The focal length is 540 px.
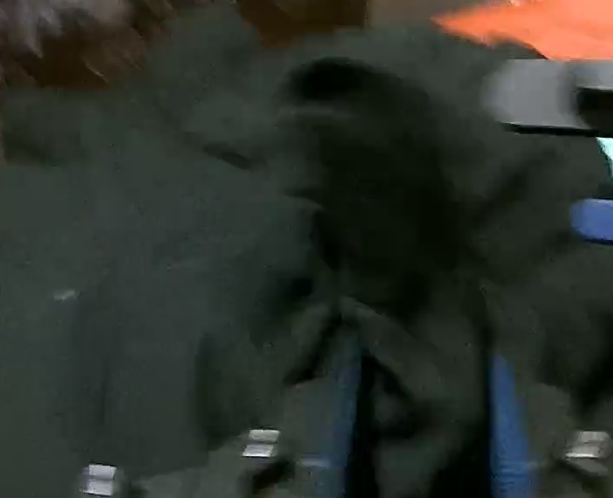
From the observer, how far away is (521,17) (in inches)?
19.96

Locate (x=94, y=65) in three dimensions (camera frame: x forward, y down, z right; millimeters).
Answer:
(723, -259, -326)

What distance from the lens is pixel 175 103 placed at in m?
0.34

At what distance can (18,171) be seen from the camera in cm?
30.1

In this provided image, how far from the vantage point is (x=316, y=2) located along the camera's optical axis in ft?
3.18

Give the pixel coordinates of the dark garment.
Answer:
(111, 277)

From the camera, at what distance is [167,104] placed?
0.34 meters

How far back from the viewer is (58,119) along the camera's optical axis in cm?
34.2

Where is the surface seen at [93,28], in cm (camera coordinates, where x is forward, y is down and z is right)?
(68.2, -30.1, -31.9)

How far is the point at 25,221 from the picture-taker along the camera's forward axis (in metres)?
0.27

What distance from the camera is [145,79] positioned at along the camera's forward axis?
0.36 meters

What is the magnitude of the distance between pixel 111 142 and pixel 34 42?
1.489 ft
